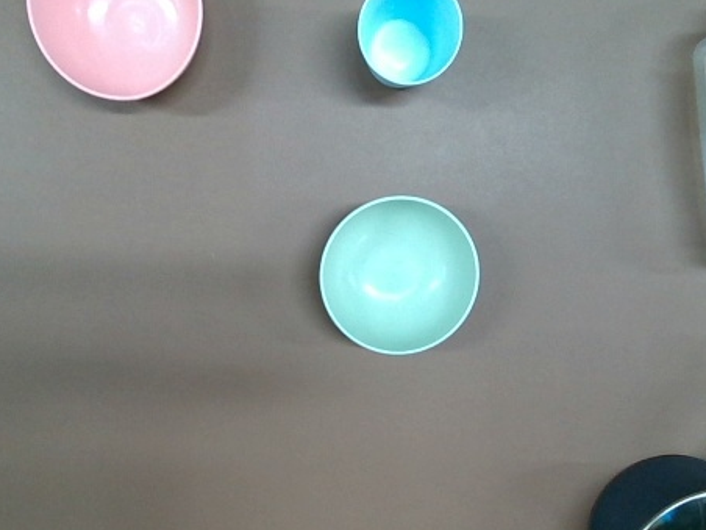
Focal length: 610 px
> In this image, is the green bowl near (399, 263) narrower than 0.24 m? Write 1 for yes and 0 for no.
1
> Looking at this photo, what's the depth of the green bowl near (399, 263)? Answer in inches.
Roughly 21.8 in
